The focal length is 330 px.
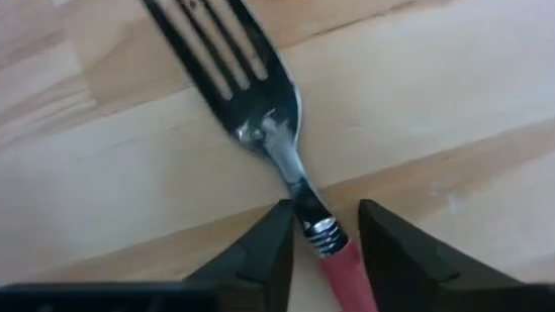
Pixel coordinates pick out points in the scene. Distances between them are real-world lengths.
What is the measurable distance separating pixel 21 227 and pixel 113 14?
0.08 metres

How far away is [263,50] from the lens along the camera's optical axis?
96mm

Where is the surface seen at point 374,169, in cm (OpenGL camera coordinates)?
(3.2, -0.4, -10.7)

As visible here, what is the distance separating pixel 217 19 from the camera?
0.10m

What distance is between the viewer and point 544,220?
0.11 m

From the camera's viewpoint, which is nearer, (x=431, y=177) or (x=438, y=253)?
(x=438, y=253)

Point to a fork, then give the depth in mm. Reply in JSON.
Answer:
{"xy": [265, 123], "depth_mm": 99}

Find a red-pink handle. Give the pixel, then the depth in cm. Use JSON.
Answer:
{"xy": [348, 274], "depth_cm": 10.0}

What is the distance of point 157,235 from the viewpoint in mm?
117

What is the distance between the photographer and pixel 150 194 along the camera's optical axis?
11.3 centimetres

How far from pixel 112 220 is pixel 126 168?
20 mm

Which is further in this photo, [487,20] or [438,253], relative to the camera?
[487,20]

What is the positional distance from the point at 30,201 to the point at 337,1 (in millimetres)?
121

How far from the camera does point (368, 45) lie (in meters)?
0.10

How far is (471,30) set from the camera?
3.77 inches

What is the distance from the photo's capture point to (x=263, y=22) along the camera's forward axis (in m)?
0.10

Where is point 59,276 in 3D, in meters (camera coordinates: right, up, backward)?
(-0.079, -0.044, -0.123)
